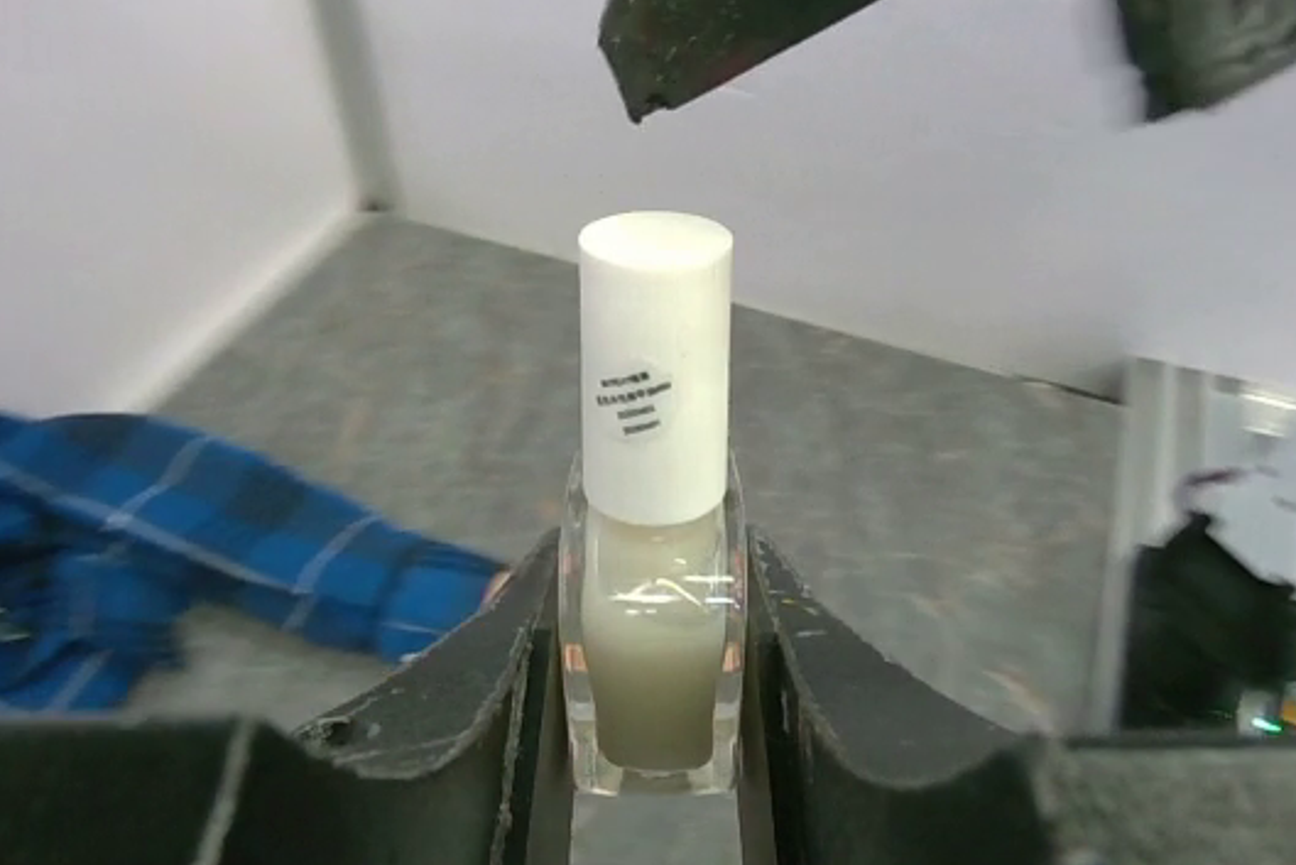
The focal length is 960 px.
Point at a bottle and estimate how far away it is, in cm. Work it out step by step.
Position in the image: (652, 506)
Edges: (652, 211), (652, 790)
Apparent size = 790 - 211 = 579 px
True size ≈ 6.4 cm
Depth = focal length * true size / apparent size = 960 * 6.4 / 579 = 10.6 cm
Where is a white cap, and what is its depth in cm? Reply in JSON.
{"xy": [652, 268], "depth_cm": 9.1}
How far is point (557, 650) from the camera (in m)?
0.11
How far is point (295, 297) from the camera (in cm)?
84.6
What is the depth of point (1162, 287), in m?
0.74
